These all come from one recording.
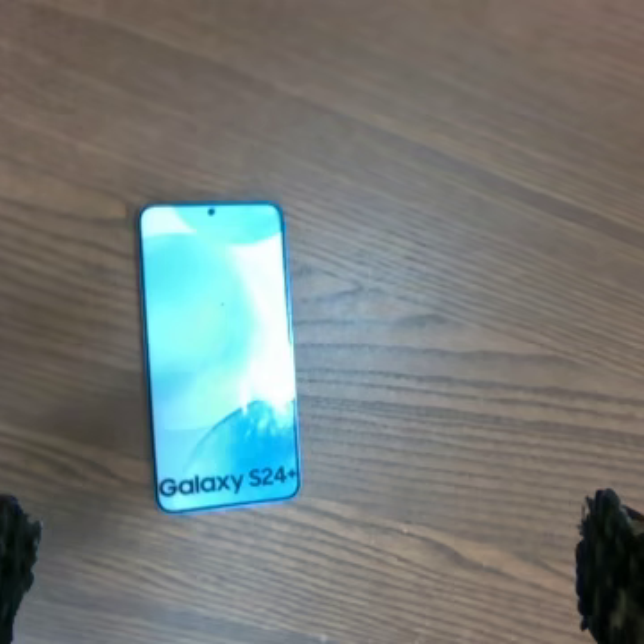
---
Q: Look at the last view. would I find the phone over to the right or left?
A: left
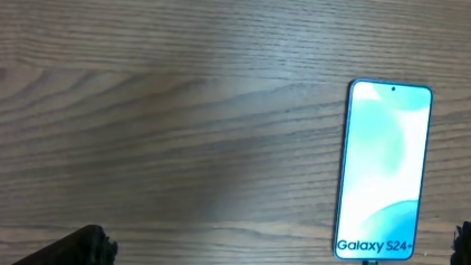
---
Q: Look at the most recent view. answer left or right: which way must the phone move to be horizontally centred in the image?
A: left
